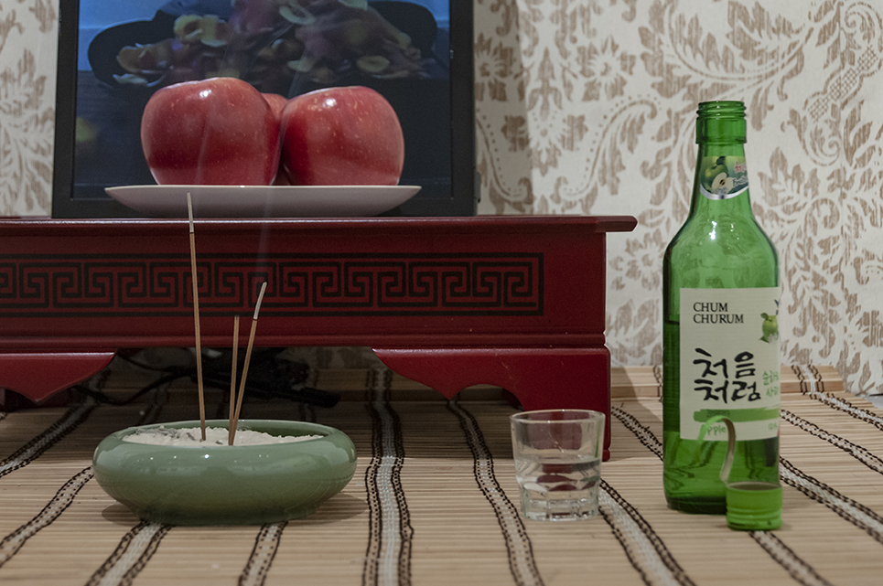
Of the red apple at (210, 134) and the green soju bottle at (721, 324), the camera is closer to the green soju bottle.
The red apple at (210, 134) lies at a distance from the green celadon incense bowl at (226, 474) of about 28 centimetres.
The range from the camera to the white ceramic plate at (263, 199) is 83 centimetres.
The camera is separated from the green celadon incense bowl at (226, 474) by 66 centimetres.
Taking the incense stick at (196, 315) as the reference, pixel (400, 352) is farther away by 12 centimetres.
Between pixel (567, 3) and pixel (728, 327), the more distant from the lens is pixel (567, 3).
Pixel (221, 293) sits 82 centimetres from the camera.
